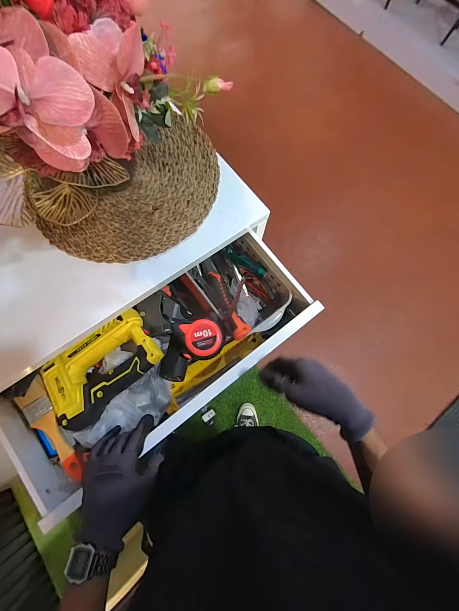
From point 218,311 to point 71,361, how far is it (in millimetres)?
273

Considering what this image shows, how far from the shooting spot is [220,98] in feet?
6.053

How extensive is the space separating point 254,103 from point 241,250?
1.836 meters

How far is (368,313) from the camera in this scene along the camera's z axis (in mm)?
1704

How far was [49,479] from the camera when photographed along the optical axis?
0.435 meters

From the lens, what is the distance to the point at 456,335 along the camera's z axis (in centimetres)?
152.5

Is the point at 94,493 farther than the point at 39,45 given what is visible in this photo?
Yes

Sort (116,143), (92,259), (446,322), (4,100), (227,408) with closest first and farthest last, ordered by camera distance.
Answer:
(4,100)
(116,143)
(92,259)
(227,408)
(446,322)

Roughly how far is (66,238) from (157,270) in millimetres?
166

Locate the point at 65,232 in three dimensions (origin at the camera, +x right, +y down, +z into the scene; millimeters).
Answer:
(-283, -126, 461)

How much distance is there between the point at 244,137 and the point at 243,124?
3.07 inches

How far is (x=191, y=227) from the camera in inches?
18.79

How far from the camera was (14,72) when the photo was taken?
0.730 ft

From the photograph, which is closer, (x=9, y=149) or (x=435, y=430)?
(x=9, y=149)

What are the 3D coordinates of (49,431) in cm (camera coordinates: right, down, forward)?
(-31.1, 21.7, 45.9)

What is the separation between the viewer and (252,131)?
1983 mm

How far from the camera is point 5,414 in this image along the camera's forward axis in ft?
1.424

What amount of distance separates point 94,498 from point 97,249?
373mm

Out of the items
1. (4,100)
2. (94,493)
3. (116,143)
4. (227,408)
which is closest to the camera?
(4,100)

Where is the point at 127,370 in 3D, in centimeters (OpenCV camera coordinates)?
(-17.4, 11.1, 45.5)

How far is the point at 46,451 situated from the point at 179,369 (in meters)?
0.264

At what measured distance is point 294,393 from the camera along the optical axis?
0.369m

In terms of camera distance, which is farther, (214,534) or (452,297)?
(452,297)
